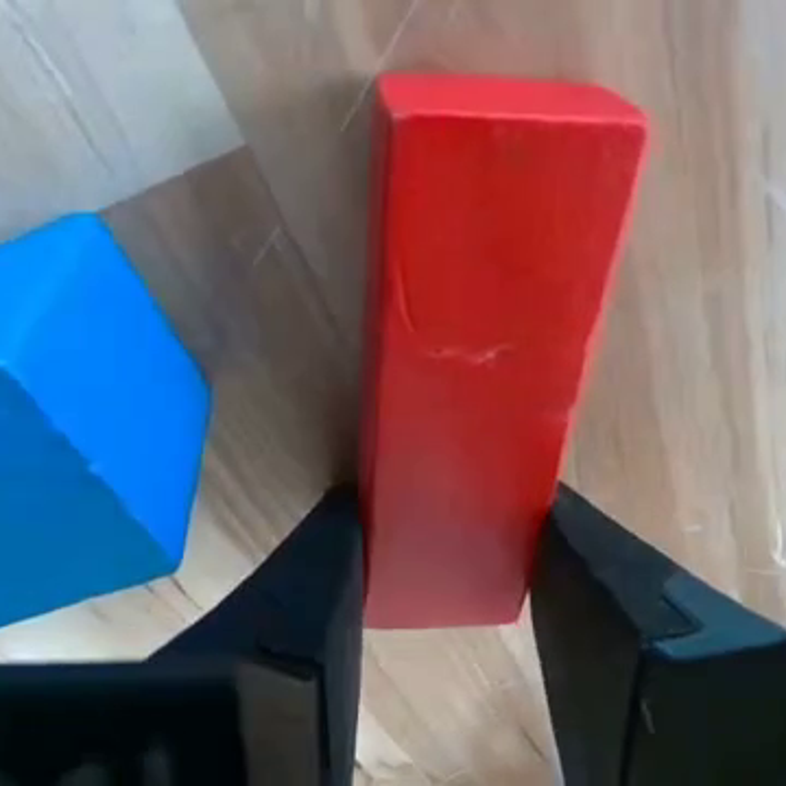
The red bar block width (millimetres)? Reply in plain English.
My estimate is 24 millimeters.
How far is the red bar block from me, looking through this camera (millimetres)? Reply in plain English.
It's roughly 64 millimeters from the lens.
